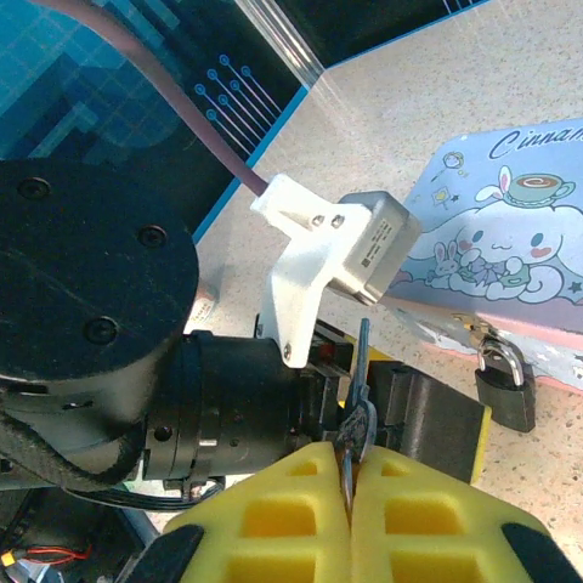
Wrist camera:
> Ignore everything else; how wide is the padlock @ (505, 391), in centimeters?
~2.8 cm
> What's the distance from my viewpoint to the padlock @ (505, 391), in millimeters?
~242 mm
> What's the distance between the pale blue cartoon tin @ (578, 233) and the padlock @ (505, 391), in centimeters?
~8.5 cm
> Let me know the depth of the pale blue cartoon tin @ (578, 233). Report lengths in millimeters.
~214 mm
